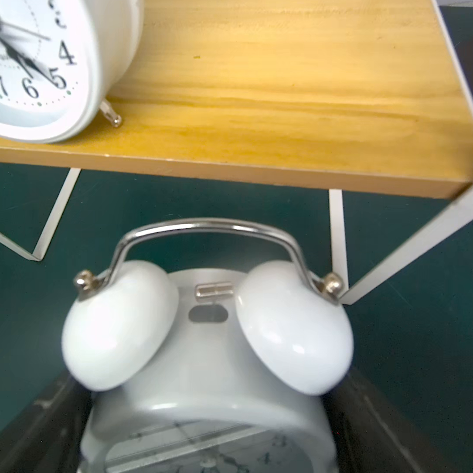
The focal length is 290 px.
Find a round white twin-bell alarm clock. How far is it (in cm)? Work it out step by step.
Pixel: (208, 353)
Endpoints: (62, 350), (352, 350)
Span in the image = 352 - 62 = 290 px
Real span: about 7.7 cm
Distance from the camera = focal length * real span / span in the image = 290 * 7.7 / 290 = 7.7 cm
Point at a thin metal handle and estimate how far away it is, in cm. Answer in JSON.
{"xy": [89, 284], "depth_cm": 8.6}
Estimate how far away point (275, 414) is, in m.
0.07
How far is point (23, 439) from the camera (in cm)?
5.9
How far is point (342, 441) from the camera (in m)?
0.08
